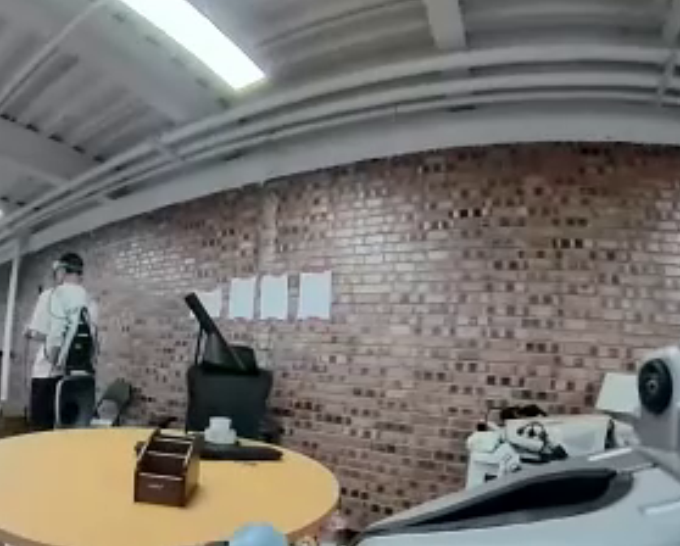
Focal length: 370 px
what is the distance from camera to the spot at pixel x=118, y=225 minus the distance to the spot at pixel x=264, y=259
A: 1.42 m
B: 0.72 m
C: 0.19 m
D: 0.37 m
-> B
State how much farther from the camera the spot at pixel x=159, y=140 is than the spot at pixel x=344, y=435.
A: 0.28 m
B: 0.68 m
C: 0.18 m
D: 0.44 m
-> D
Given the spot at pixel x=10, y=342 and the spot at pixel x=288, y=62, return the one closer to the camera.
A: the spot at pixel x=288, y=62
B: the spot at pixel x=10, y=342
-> A
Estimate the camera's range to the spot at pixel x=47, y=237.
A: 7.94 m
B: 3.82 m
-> B
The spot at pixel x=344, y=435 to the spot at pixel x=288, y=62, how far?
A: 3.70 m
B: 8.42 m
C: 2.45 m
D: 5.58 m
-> C
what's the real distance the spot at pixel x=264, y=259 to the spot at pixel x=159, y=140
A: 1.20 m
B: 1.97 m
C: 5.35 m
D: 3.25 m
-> A
